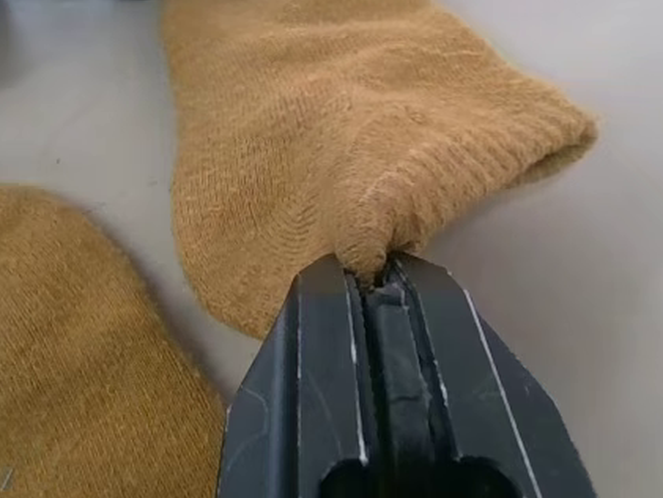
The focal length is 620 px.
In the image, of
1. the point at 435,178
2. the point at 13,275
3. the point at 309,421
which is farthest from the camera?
the point at 13,275

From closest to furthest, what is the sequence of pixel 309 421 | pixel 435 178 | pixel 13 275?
pixel 309 421 < pixel 435 178 < pixel 13 275

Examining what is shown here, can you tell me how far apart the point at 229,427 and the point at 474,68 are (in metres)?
0.102

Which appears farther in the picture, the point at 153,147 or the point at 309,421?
the point at 153,147

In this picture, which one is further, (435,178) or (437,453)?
(435,178)

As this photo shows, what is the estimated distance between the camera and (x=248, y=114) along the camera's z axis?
0.444ft

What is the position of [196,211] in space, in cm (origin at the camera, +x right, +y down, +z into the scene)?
(-2.8, -0.8, 12.8)

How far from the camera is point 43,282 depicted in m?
0.131

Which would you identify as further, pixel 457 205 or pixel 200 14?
pixel 200 14

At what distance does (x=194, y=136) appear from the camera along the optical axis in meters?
0.141

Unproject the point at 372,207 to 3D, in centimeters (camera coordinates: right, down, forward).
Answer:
(0.6, -0.6, 9.2)

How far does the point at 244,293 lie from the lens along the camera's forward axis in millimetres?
117

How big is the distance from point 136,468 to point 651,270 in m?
0.110

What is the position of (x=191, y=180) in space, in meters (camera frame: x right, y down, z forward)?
(-0.030, -0.015, 0.132)

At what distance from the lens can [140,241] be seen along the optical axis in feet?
0.476

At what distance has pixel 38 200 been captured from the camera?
14.5cm

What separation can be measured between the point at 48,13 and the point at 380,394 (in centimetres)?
18.6

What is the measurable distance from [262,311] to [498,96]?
63mm

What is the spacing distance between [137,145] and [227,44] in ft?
0.119

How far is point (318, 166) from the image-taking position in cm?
11.3

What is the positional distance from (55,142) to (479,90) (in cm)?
11.2

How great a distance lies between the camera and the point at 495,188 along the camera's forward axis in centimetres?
10.7

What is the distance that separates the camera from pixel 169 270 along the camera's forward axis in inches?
5.49
